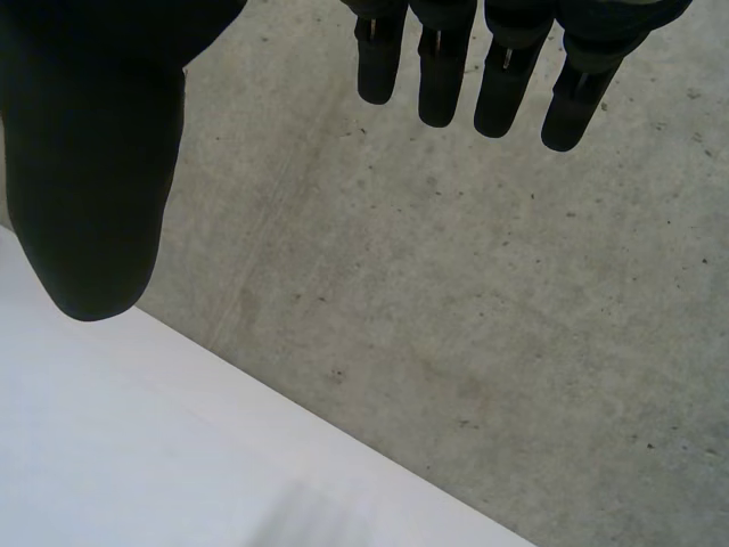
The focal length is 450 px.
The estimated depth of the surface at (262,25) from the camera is 701 millimetres.
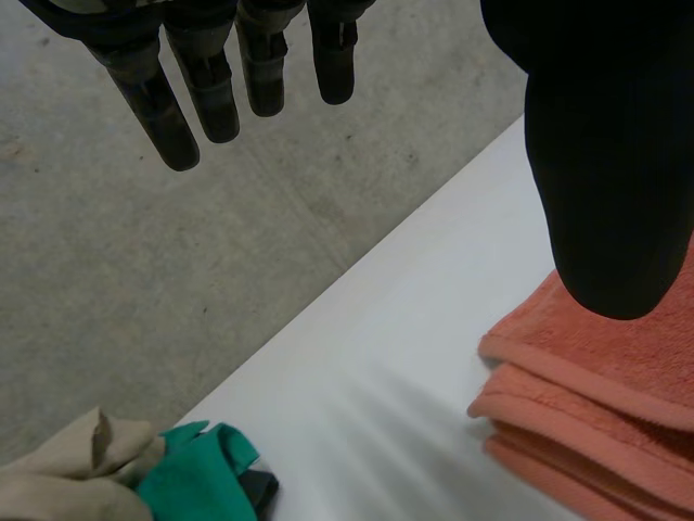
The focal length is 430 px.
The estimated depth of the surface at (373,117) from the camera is 703 millimetres.
